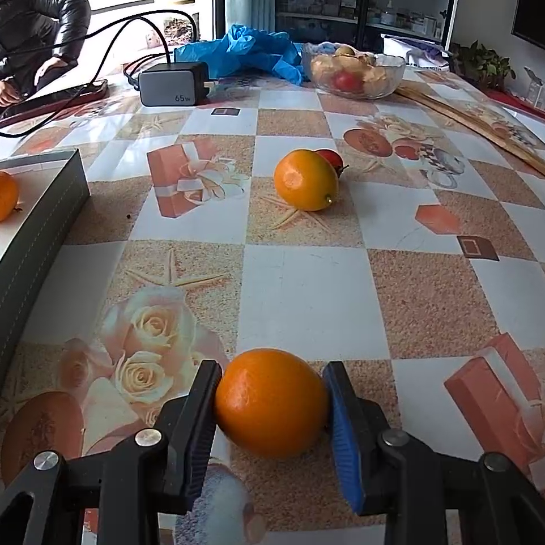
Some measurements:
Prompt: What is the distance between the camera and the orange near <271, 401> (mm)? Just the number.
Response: 91

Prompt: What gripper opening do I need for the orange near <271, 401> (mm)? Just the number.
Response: 33

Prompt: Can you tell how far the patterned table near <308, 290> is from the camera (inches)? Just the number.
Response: 6.2

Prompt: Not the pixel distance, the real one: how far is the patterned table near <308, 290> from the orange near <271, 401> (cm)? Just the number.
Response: 7.5

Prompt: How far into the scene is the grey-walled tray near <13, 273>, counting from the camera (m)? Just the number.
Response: 0.127

